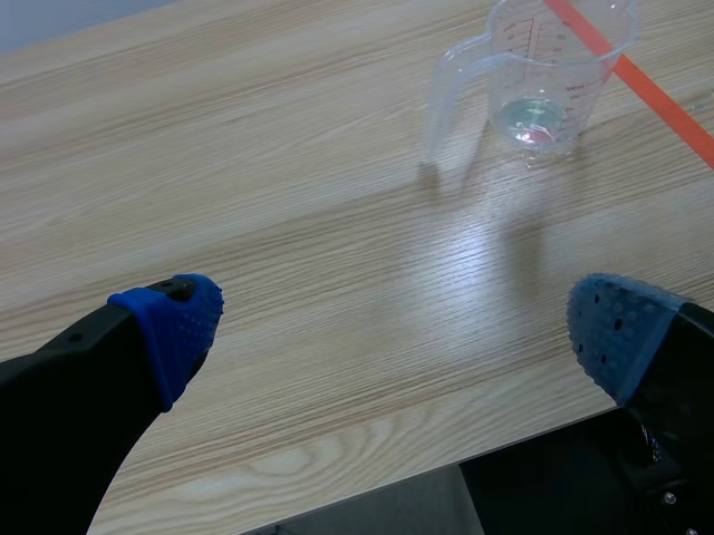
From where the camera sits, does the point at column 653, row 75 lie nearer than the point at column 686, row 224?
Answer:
nope
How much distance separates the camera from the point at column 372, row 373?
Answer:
275 mm
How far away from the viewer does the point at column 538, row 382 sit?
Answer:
258 mm
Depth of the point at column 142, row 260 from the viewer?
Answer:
345 mm
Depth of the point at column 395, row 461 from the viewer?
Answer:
248 mm
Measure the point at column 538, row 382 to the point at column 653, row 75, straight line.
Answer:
294 mm
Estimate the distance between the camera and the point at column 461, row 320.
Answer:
284 mm
